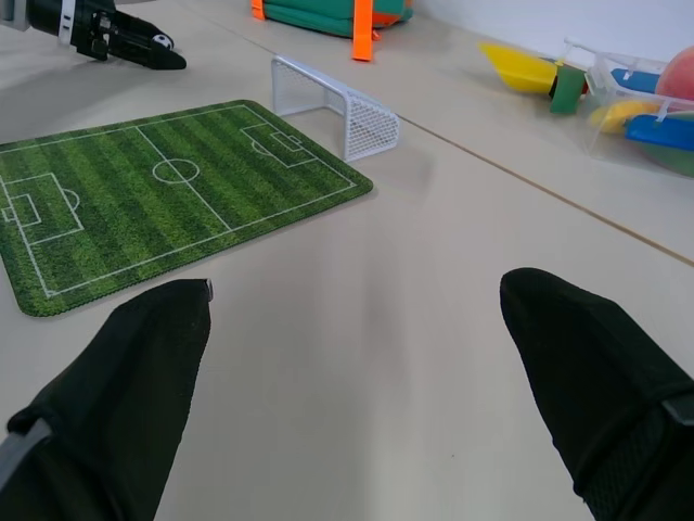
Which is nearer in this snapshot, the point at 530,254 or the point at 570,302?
the point at 570,302

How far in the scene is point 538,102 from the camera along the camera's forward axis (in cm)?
49.5

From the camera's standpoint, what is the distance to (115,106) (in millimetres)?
395

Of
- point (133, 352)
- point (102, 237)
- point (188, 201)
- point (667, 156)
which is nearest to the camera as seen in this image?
point (133, 352)

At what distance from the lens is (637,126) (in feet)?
1.185

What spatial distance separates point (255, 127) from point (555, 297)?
346 millimetres

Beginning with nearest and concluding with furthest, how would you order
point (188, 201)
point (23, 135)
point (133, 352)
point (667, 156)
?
point (133, 352) → point (188, 201) → point (23, 135) → point (667, 156)

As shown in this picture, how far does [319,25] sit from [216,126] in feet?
1.152

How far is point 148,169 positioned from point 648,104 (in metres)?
0.413

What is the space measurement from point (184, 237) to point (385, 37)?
1.786ft

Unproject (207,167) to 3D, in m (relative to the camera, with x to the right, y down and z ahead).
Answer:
(-0.101, -0.068, 0.326)

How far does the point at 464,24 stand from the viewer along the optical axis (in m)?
0.761

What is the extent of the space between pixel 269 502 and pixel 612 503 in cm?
12.3

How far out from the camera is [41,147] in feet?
1.074

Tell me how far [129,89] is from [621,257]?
17.97 inches

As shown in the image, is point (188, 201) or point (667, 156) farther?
point (667, 156)

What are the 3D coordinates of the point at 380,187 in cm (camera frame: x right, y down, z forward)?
(3.0, -5.3, 32.8)

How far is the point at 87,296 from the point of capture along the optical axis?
220 millimetres

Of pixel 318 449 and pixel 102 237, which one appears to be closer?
pixel 318 449

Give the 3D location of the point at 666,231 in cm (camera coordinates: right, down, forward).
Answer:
(24.0, -1.8, 31.2)

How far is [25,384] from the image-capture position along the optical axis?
182 millimetres

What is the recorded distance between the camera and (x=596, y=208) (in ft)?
1.078

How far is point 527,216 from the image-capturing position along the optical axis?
31.2 cm
